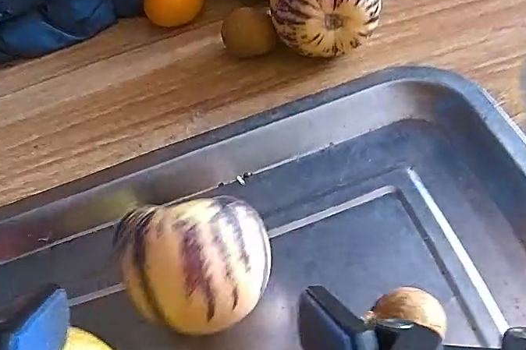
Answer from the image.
Does the metal tray seen at (x=395, y=178) have to shift right or left so it's in the horizontal middle of the photo? Format: JSON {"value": "left"}
is the striped round fruit seen at (x=196, y=262) more than 2 centimetres across
Format: JSON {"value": true}
As the image shows it, is the metal tray seen at (x=395, y=178) left or right of the striped round fruit seen at (x=196, y=262)? Format: JSON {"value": "right"}
